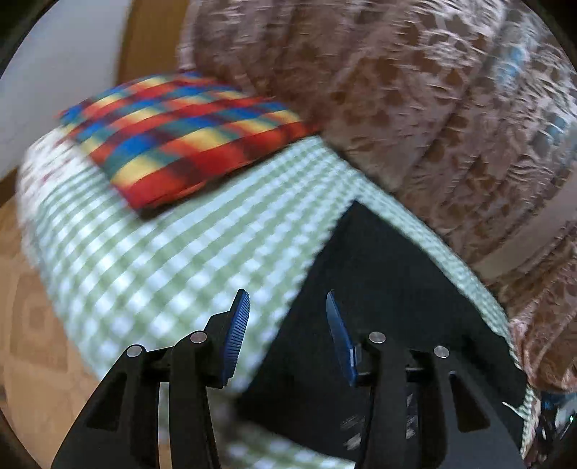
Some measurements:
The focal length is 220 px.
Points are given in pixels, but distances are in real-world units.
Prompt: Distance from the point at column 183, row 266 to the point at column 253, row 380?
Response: Roughly 122 mm in a straight line.

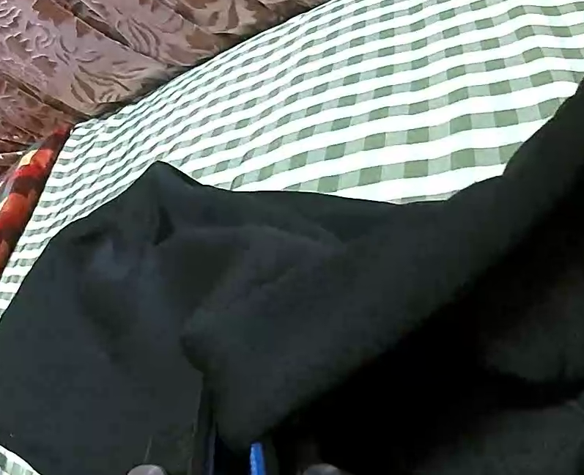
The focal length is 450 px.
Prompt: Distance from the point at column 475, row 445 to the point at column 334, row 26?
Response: Roughly 409 mm in a straight line.

